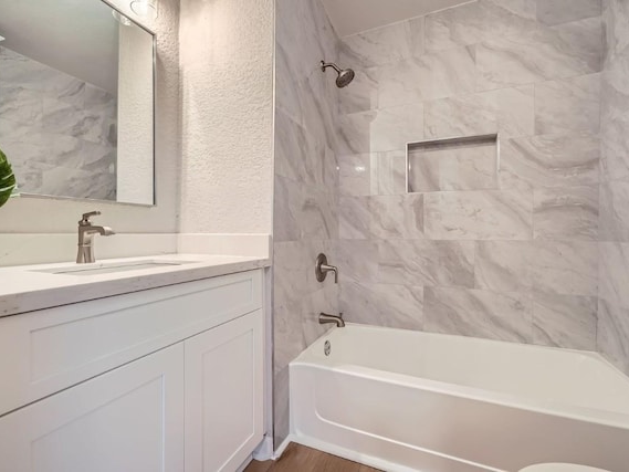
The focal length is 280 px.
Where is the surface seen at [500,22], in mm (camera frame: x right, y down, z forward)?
(1125, -1290, 1665)

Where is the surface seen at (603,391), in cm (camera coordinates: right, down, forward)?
(136, 73, 128)

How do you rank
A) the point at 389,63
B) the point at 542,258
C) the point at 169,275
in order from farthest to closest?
the point at 389,63 → the point at 542,258 → the point at 169,275

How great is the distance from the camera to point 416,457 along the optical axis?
1.18 meters

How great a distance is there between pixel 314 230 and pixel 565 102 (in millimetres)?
1582

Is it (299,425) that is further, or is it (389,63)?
(389,63)

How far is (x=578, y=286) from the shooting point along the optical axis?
1.51 m

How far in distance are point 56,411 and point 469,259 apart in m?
1.90

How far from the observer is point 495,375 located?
1622 millimetres

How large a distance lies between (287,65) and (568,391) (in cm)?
222

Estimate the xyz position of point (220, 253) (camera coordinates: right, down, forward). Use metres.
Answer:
(-0.47, 0.09, 1.43)

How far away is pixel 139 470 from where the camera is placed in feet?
2.48

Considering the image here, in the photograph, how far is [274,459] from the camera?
51.1 inches

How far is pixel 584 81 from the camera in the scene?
149 centimetres

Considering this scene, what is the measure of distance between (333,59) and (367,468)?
2.40 metres

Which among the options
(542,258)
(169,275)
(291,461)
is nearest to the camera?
(169,275)

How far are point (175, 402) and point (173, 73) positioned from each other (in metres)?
1.60

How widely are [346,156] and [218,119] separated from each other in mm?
958

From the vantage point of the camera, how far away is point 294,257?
1.50 meters

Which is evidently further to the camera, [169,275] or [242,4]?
[242,4]

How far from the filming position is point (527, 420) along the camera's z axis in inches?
40.1

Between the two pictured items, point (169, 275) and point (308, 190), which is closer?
point (169, 275)

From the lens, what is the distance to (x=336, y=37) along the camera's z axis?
2.05 meters
